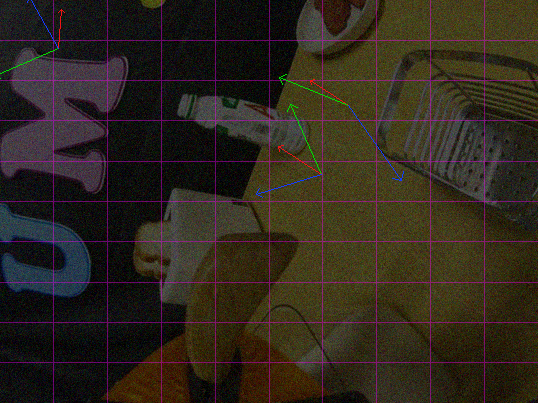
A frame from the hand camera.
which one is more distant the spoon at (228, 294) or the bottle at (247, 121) Probably the bottle.
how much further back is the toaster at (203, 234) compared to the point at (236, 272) 28.2 cm behind.
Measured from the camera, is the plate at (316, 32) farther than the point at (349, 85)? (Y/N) Y
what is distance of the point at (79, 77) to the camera 46.2 cm from the camera.
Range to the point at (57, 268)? I'd estimate 59.7 cm.
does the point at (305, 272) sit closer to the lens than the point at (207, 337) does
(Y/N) N
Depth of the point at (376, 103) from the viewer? Roughly 28.1 cm from the viewpoint.
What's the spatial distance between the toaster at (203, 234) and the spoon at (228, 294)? It's about 29.4 cm.
